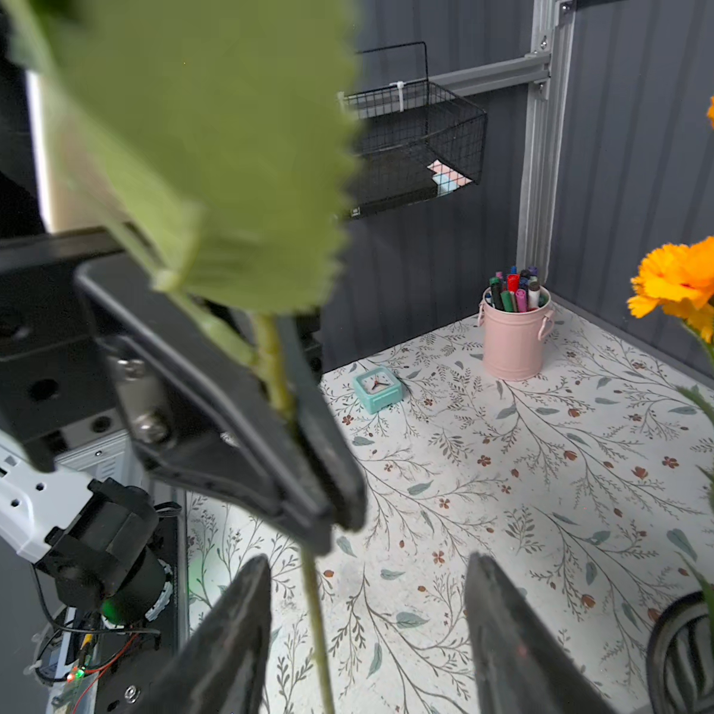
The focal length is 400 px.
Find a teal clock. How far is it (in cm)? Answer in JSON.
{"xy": [378, 385], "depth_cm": 63.3}
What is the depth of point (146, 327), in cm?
9.3
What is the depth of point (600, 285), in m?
0.733
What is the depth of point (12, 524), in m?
0.321
